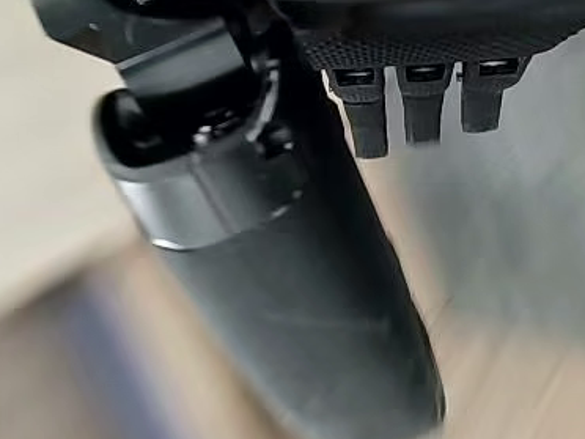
Seen from the camera, the spot at pixel (180, 92) lies at a depth of 3.0in.
Relative to the camera, the spot at pixel (206, 150) sits at a depth of 2.9in.
The range from the camera to the spot at pixel (576, 11) is 2.3in.
In camera coordinates, the spot at pixel (318, 19) has a depth of 2.7in.
From the viewpoint of this photo, the spot at pixel (364, 55) is 3.2in away.
Measured from the camera, the spot at pixel (393, 287) is 3.8in away.
The range from the camera to the spot at pixel (158, 101) is 3.0in.
